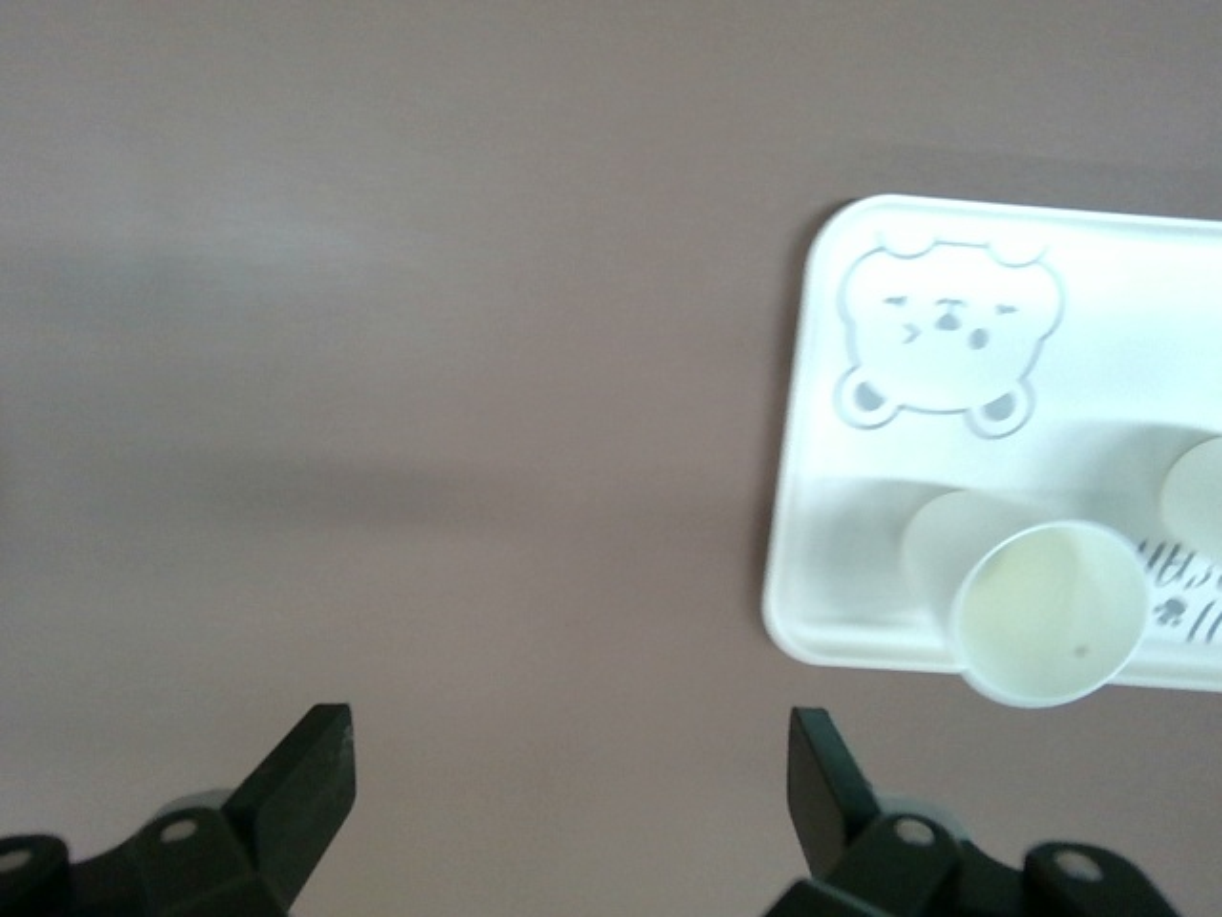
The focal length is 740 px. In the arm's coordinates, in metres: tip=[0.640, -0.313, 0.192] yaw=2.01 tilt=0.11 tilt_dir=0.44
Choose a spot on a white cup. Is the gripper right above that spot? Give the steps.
White cup: at (1066, 593)
Going straight down, the gripper lands at: (595, 512)
Error right in the image ~ 0.209 m
Error up in the image ~ -0.030 m
Image right, in the arm's axes = (cos(yaw), sin(yaw)) = (cos(2.01), sin(2.01)) = (-0.425, 0.905)
Image up, in the arm's axes = (-sin(yaw), cos(yaw)) = (-0.905, -0.425)
Move = error right * image right + error up * image up = 0.209 * (-0.425, 0.905) + (-0.030) * (-0.905, -0.425) = (-0.062, 0.202) m
New position = tip + move = (0.640, -0.313) + (-0.062, 0.202) = (0.578, -0.111) m
Distance to move = sqrt((-0.062)**2 + 0.202**2) = 0.211 m
Lined up (within 0.02 m)? 0.211 >= 0.02, so no
